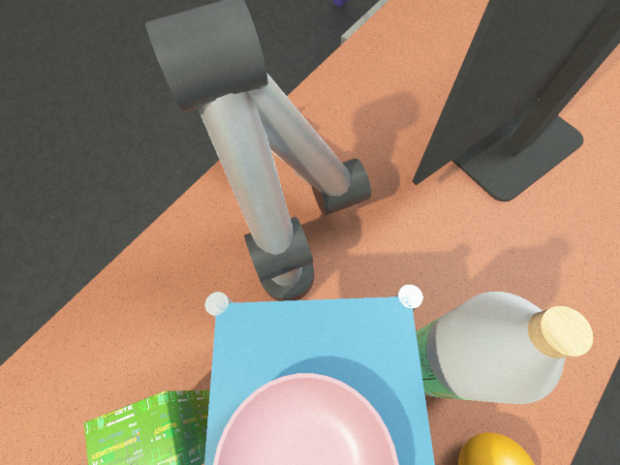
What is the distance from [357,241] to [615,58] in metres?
0.67

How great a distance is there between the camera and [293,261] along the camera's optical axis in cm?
42.3

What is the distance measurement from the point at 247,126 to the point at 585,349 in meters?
0.28

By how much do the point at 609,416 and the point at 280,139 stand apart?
5.001 feet

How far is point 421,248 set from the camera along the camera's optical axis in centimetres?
57.0

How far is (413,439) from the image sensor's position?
266 mm

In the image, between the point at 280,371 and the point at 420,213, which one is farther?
the point at 420,213

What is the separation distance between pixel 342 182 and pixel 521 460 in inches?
14.83

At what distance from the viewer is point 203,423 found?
1.261 feet

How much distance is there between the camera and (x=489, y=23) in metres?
0.26

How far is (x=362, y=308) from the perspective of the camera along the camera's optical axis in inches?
12.05

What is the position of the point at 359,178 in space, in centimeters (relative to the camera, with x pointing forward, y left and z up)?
(48.1, -6.8, 7.3)

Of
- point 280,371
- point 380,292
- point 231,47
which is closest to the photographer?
point 231,47

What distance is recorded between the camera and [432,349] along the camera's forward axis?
0.34 metres

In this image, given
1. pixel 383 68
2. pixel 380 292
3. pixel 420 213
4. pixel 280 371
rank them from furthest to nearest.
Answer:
pixel 383 68 > pixel 420 213 > pixel 380 292 > pixel 280 371

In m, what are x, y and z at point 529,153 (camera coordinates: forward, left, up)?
(0.623, -0.386, 0.139)

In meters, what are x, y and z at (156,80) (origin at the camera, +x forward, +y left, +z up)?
(1.897, 0.822, 0.811)

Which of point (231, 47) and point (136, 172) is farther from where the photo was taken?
point (136, 172)

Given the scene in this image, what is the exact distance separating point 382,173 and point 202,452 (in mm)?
486

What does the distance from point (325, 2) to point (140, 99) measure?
120.9 centimetres

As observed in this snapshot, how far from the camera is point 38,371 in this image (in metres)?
0.52

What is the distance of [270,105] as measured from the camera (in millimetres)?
304
